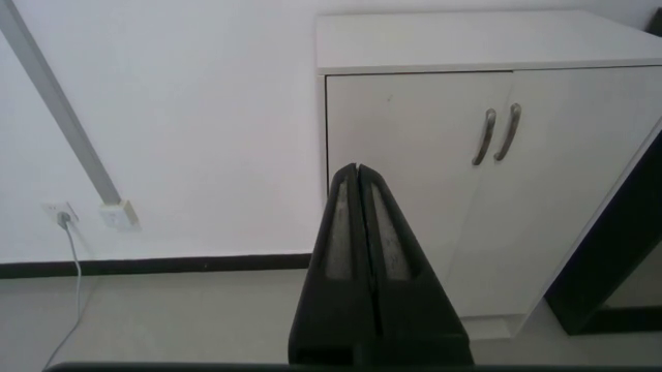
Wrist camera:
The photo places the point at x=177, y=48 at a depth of 0.614m.
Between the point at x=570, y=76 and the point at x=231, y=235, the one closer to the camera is the point at x=570, y=76.
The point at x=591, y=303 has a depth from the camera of 0.763m.
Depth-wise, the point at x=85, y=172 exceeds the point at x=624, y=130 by 0.320m.
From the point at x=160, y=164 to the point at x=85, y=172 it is 0.181m.
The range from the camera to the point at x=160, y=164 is 0.772m.
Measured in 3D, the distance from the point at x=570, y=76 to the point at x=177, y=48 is 0.615m.
